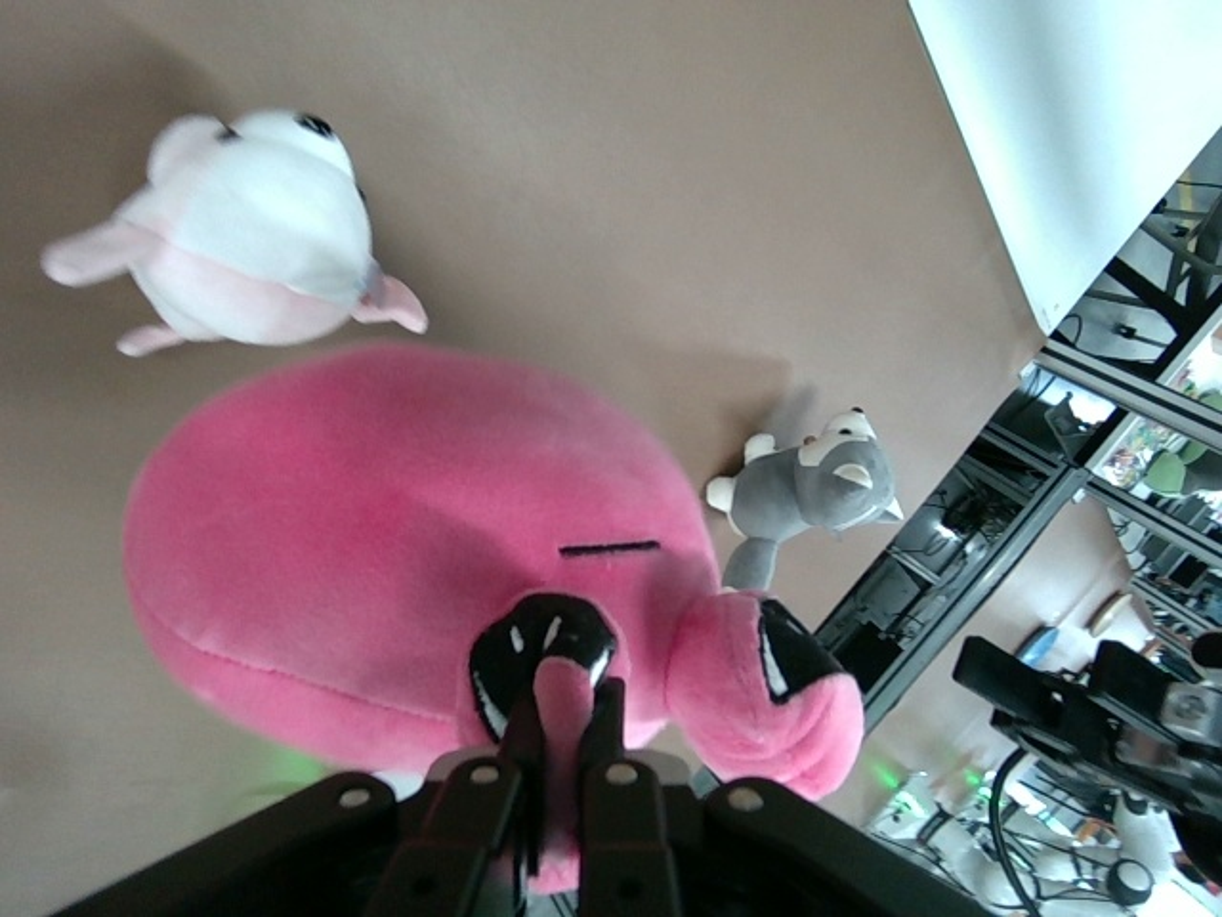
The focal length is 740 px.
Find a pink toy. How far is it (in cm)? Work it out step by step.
Location: (388, 539)
Endpoints: (181, 428), (830, 788)
Size in the image = sqrt((830 - 181)^2 + (788 - 428)^2) = 742 px
True size: about 21.1 cm
Depth = focal length * true size / size in the image = 740 * 21.1 / 742 = 21.0 cm
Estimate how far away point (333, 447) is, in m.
0.206
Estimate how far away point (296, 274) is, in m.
0.332
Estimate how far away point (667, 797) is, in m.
0.119
